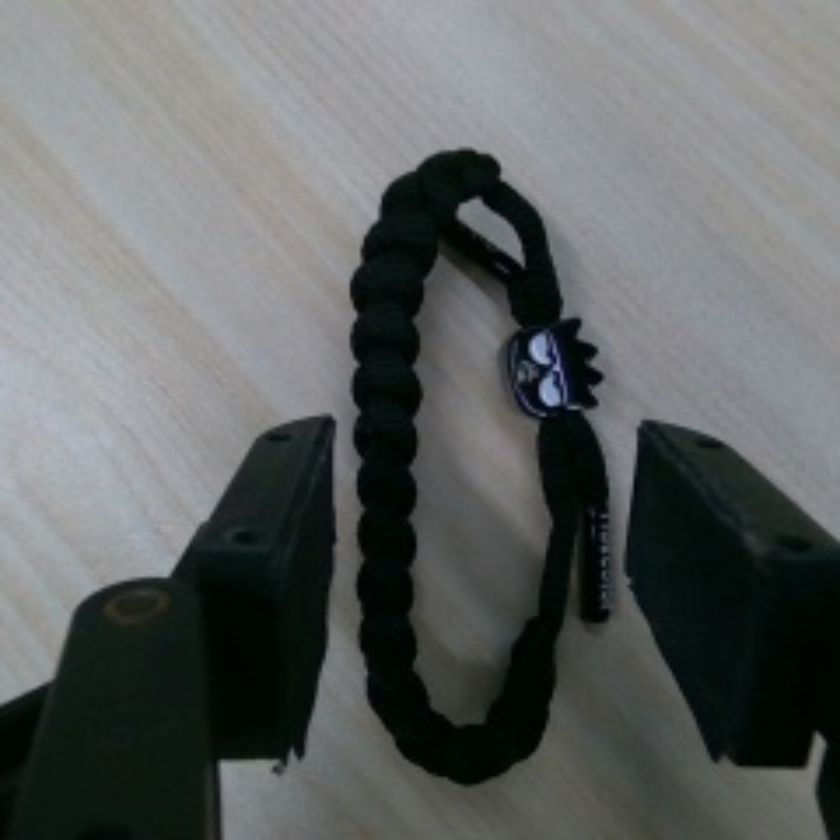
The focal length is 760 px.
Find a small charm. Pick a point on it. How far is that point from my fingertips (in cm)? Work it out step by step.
Where the fingertips would meet: at (468, 463), depth ≈ 11.2 cm
Small charm: at (551, 376), depth ≈ 11.3 cm
Forward = object depth - fingertip depth = 11.3 - 11.2 = 0.1 cm
Right of the fingertips ≈ 1.2 cm
Down from the fingertips ≈ -1.3 cm
Total distance = sqrt(forward^2 + right^2 + down^2) = sqrt(0.1^2 + 1.2^2 + (-1.3)^2) = 1.8 cm
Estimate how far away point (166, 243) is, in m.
0.127
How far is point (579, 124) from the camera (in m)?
0.127
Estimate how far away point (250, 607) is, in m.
0.069
